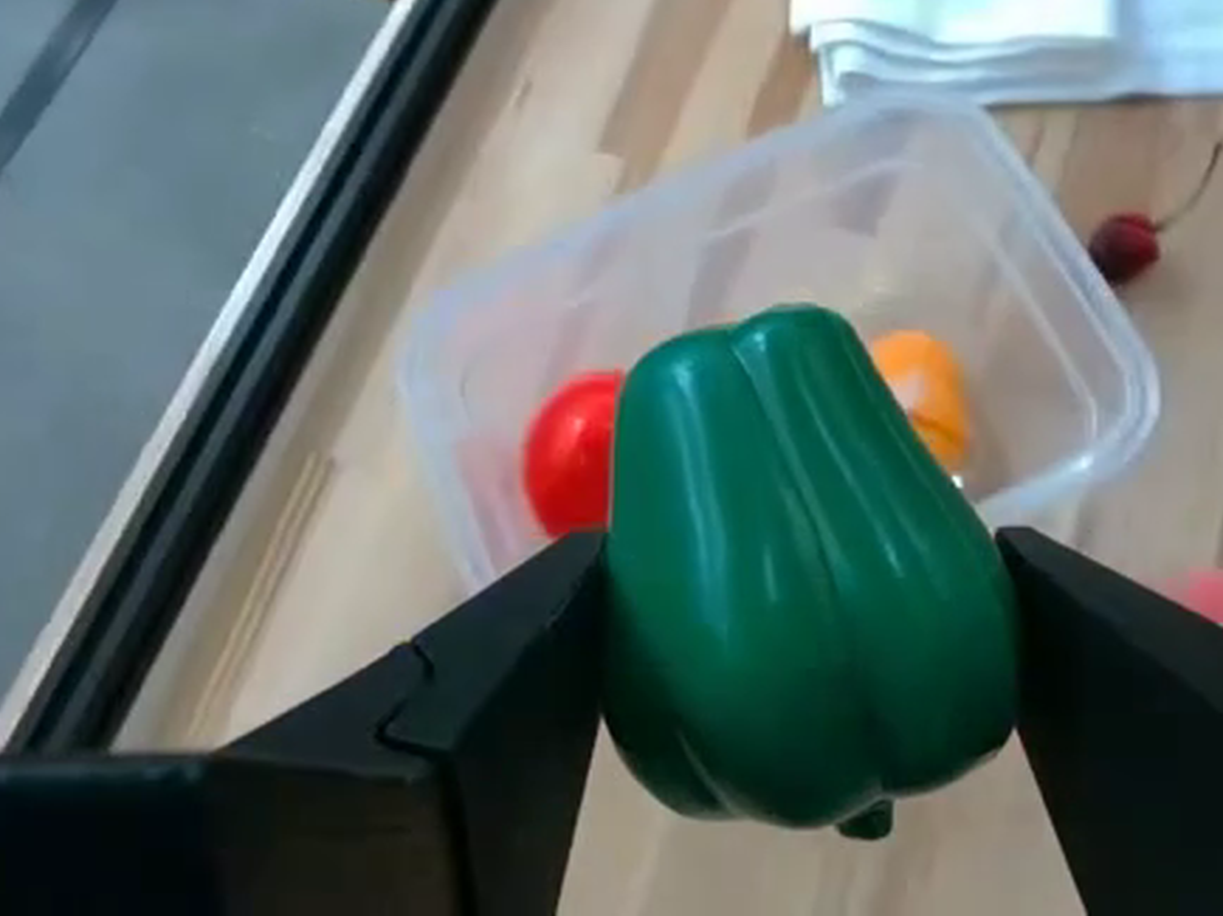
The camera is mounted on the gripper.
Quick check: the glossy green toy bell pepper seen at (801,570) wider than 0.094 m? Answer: nope
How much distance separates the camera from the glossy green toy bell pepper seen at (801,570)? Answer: Looks like 8.6 cm.
